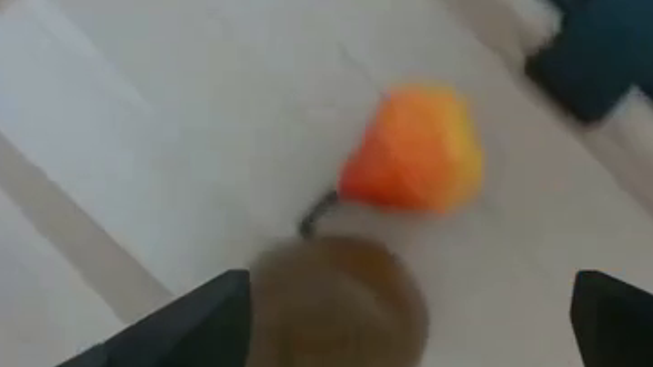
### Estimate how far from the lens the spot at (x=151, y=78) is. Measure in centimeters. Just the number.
15.9

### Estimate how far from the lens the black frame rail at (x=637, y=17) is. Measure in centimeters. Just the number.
14.5

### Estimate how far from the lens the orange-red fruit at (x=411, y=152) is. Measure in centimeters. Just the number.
12.7

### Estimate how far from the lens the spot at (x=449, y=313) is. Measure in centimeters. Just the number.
14.8

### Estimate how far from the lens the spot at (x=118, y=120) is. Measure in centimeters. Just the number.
15.8

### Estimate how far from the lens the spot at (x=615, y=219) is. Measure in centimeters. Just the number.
14.8

